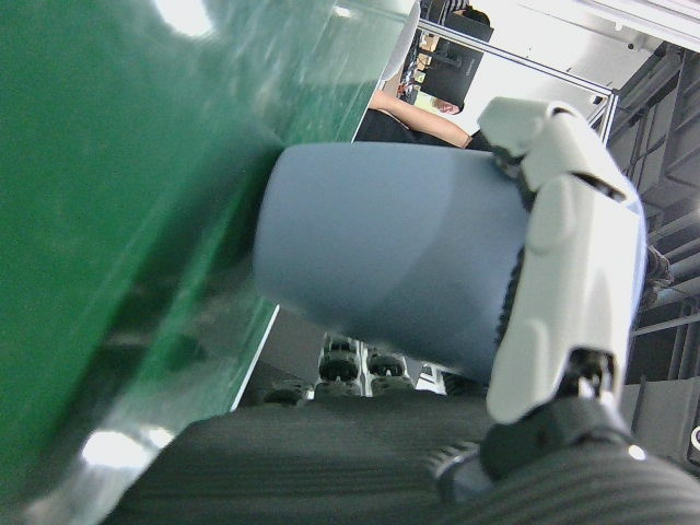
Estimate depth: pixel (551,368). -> Roughly 2.8 in.
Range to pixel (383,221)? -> 4.7 in from the camera.
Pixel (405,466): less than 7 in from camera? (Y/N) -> Y.
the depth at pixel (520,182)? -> Around 4.0 in.
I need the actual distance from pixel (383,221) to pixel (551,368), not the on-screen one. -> Best guess: 2.3 in.
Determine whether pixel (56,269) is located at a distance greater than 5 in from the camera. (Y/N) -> N.
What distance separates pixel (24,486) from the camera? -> Estimated at 3.1 in.
